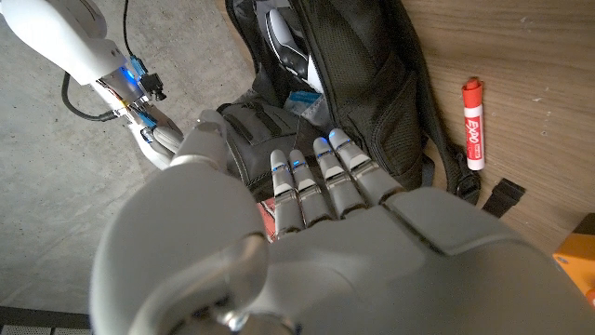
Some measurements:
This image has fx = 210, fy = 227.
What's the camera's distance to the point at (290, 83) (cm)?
I'd estimate 48.7 centimetres.
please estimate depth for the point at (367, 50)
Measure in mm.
About 223 millimetres.
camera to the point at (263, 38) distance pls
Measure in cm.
I'd say 44.1 centimetres.
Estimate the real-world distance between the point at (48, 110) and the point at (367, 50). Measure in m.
Somewhere around 1.121 metres.
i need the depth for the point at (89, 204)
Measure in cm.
I'd say 97.7 centimetres.
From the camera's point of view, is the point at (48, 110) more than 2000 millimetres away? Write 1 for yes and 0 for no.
0
